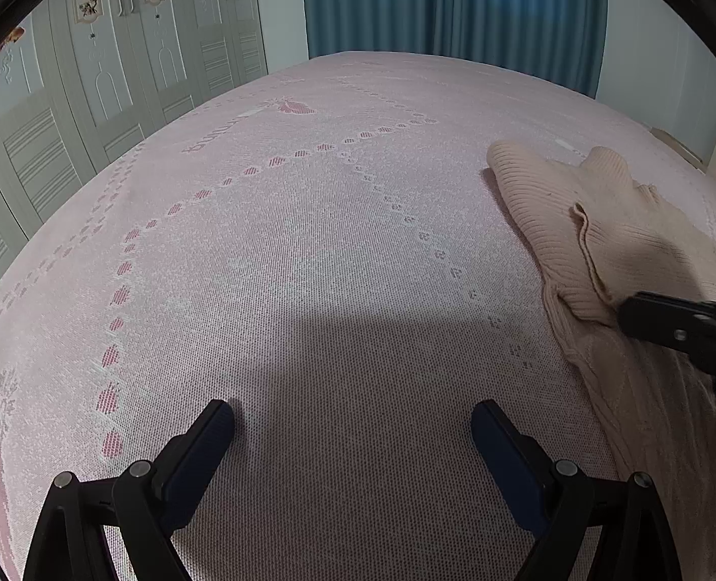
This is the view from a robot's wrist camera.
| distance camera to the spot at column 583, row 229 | 14 cm |
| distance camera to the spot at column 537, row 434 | 10 cm |
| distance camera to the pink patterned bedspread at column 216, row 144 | 31 cm |
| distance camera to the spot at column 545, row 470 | 6 cm |
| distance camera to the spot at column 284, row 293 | 15 cm |
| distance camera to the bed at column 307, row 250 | 17 cm |
